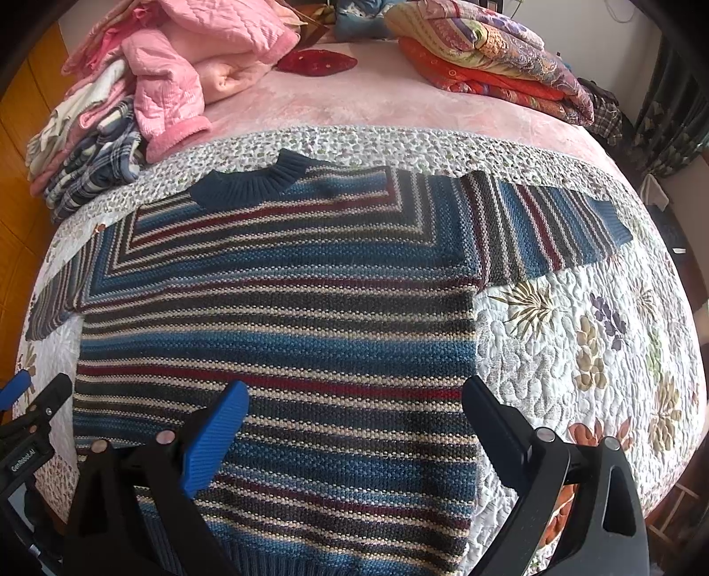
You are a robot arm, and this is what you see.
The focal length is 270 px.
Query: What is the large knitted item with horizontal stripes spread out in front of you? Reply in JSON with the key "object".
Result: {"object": "sweater"}
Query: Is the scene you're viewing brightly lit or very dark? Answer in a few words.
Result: Brightly lit
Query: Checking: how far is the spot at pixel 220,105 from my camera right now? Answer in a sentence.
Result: From the look of it, the spot at pixel 220,105 is 495 mm from the camera.
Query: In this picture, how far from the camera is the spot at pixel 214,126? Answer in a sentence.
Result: The scene depth at the spot at pixel 214,126 is 447 mm.
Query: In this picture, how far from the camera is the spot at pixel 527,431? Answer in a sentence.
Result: Along the camera's viewing axis, the spot at pixel 527,431 is 70 mm out.
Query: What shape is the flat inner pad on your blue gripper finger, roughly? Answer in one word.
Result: Rectangular
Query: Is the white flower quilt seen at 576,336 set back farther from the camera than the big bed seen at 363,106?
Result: No
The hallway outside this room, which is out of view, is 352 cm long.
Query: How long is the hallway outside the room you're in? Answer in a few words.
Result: 352 cm
